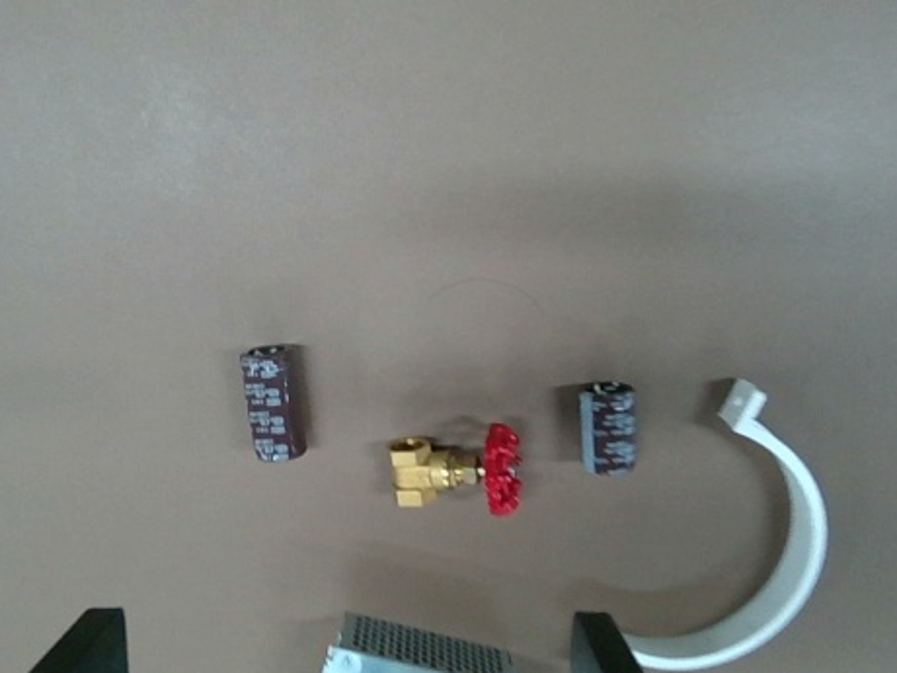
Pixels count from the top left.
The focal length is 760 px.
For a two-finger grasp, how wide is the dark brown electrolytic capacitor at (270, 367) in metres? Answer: 0.029 meters.
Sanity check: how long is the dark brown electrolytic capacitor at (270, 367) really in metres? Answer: 0.065 meters.
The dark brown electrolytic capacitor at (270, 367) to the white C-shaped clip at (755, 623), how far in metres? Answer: 0.325 meters.
